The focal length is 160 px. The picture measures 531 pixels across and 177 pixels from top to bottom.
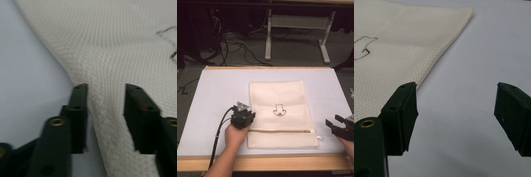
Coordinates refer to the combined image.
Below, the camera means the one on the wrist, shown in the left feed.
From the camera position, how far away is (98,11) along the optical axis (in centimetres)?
20.4

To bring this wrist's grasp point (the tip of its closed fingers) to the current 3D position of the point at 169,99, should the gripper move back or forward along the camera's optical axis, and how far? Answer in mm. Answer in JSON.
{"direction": "forward", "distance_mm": 28}

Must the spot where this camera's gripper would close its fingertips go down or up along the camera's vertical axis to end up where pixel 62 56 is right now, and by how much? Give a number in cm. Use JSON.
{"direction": "up", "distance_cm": 3.5}

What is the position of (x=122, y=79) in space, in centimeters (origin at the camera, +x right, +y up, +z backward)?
(2.9, 0.8, -13.8)

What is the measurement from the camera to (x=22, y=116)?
0.395ft

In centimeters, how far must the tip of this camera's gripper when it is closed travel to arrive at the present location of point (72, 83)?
3.3

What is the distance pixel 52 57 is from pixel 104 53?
5.2 centimetres

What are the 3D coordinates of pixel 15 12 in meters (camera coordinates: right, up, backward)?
(-0.083, 0.087, -0.183)

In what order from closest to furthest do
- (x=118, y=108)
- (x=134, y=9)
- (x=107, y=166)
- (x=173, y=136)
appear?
(x=173, y=136) < (x=107, y=166) < (x=118, y=108) < (x=134, y=9)

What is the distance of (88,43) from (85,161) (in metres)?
0.111

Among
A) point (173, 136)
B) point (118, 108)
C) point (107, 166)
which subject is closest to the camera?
point (173, 136)

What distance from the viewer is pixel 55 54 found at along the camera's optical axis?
14.8 cm

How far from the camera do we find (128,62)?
158 mm

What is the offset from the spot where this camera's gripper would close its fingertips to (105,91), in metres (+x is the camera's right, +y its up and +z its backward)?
(0.002, 0.006, -0.009)

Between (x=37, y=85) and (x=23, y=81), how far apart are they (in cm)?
1.3

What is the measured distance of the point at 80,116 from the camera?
0.246 ft

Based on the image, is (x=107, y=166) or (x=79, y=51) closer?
(x=107, y=166)

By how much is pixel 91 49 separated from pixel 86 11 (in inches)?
2.88

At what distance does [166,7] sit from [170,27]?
0.048 meters

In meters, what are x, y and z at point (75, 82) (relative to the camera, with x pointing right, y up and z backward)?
(-0.010, 0.005, -0.124)

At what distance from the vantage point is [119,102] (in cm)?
11.9

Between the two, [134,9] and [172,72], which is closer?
[172,72]

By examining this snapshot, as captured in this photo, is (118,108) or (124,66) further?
(124,66)

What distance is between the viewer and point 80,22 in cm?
18.8

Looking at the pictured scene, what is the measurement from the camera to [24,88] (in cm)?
13.3

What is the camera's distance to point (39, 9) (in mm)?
192
